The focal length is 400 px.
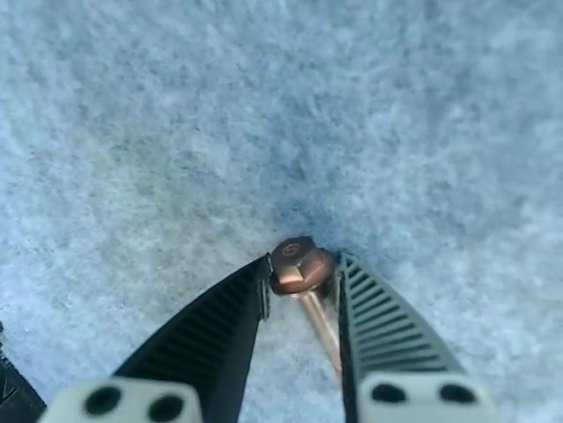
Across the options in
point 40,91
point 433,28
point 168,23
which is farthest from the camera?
point 40,91

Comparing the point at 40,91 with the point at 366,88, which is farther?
the point at 40,91

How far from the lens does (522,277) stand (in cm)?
9.7

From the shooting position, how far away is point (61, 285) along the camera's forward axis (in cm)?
17.8

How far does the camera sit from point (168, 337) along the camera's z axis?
0.314 feet

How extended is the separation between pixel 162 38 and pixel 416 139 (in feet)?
0.229

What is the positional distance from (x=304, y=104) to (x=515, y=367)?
9.2 cm

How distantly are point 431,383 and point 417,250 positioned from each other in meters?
0.036

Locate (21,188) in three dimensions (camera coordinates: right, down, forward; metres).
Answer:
(-0.102, -0.009, 0.156)

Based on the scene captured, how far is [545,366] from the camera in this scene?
10.5 centimetres

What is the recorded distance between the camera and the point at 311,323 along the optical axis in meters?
0.122

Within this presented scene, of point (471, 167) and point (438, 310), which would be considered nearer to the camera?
point (471, 167)

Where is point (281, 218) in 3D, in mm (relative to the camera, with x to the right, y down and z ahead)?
(0, 2, 117)

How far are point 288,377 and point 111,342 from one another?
0.294 ft

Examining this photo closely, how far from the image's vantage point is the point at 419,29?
0.082 metres

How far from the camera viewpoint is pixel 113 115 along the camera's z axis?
122mm

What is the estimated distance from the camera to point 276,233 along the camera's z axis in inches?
4.75

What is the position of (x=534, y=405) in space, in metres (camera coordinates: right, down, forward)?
(0.072, 0.055, 0.112)

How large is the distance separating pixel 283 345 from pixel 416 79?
0.329 ft

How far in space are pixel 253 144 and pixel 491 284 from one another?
7.2 cm

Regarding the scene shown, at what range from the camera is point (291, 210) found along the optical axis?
0.114m

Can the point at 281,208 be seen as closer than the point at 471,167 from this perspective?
No

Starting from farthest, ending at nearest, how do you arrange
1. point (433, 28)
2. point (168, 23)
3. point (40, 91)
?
point (40, 91)
point (168, 23)
point (433, 28)
